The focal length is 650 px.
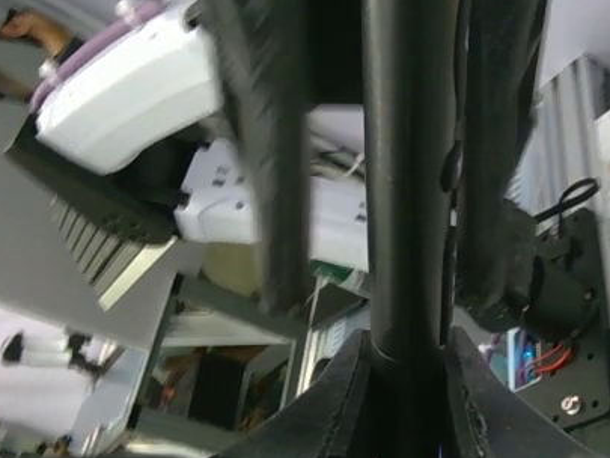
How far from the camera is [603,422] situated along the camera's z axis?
1.488 ft

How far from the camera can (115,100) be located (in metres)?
0.382

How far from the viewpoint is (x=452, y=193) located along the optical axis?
0.102 metres

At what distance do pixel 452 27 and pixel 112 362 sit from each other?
9.338 ft

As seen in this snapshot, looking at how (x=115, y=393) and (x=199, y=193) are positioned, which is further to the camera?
(x=115, y=393)

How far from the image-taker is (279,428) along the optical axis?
0.086 metres

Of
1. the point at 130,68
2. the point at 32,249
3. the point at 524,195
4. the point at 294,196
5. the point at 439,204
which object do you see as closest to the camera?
the point at 439,204

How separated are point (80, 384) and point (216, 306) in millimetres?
721

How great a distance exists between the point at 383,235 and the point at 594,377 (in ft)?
1.438

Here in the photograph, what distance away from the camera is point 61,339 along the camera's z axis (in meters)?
2.790

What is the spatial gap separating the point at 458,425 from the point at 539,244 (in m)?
0.545

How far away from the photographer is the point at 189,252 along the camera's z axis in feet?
8.425

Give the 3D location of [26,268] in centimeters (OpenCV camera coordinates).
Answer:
(-78.3, 11.8, 201.2)

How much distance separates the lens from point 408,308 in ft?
0.345

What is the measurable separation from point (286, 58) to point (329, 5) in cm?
4.4

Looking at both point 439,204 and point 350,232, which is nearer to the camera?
point 439,204

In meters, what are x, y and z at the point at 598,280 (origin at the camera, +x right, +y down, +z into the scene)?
(0.244, 0.043, 0.510)

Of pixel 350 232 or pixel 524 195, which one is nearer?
pixel 350 232

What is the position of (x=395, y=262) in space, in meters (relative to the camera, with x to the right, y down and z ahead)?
(0.015, 0.005, 0.103)

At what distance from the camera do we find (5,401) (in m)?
2.871

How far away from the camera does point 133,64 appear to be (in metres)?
0.359

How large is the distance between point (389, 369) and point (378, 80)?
0.160ft

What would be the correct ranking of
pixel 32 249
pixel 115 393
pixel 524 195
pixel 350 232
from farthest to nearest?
pixel 115 393 > pixel 32 249 > pixel 524 195 > pixel 350 232
